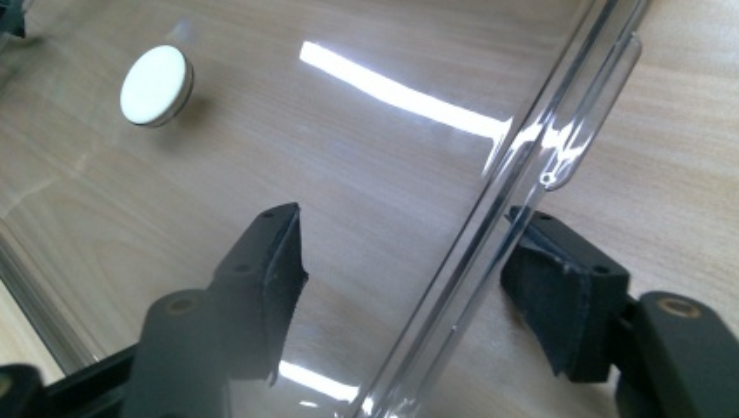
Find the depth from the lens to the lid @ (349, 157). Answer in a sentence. It's 13.8 centimetres away.
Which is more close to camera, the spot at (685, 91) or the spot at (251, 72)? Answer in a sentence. The closer one is the spot at (685, 91).
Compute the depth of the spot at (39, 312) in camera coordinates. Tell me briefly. Around 15.4 centimetres.
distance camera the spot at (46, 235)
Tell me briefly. 16.9 centimetres.
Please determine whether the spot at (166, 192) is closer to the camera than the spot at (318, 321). Nope
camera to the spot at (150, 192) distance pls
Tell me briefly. Around 16.0 centimetres.
